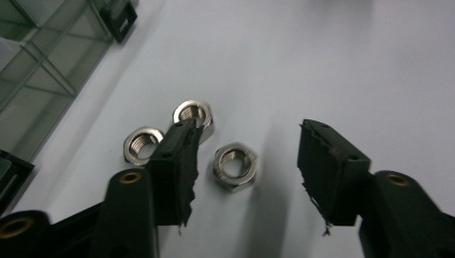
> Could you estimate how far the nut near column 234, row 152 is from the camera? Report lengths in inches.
about 4.6 in
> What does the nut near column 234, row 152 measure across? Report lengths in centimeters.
about 2.1 cm
